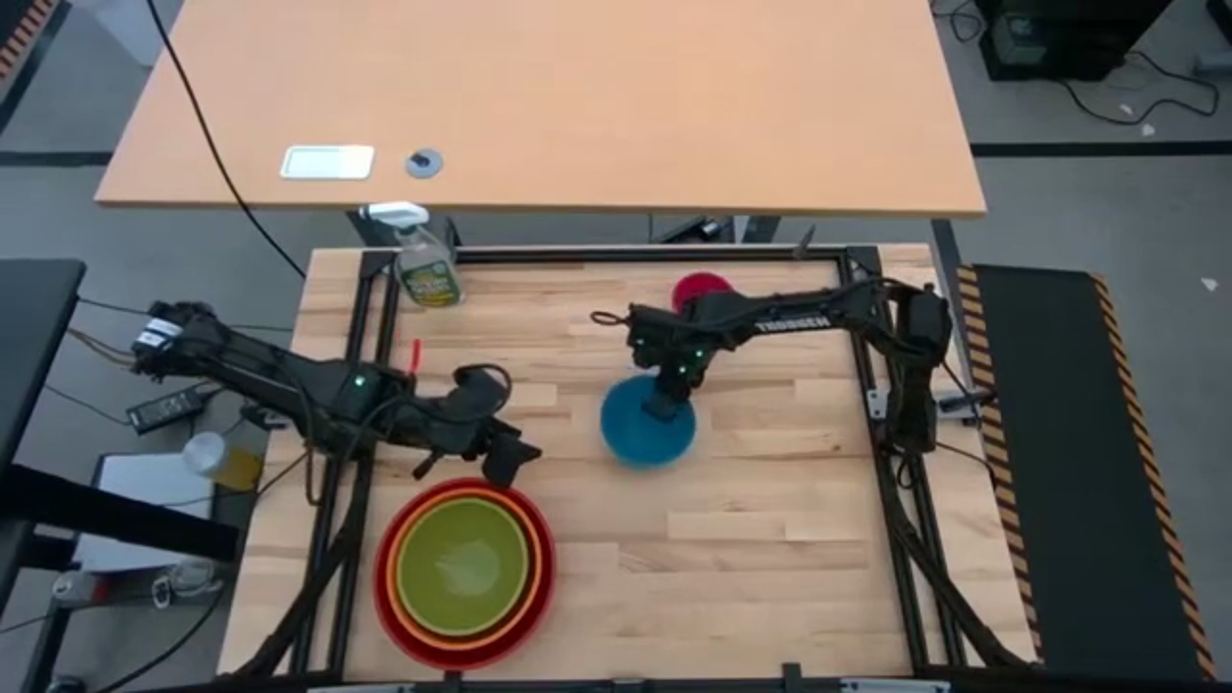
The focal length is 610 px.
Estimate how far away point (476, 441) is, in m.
0.77
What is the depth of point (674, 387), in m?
0.95
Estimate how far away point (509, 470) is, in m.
0.73
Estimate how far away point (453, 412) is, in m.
0.67
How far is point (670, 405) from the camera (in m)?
0.93
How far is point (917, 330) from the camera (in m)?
0.70
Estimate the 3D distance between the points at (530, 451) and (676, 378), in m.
0.26
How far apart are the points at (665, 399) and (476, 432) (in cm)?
29.9
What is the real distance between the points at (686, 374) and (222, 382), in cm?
62.2
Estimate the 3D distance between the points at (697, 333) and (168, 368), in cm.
62.7
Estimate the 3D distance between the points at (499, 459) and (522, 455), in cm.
2.7
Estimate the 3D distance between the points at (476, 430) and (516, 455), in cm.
7.3
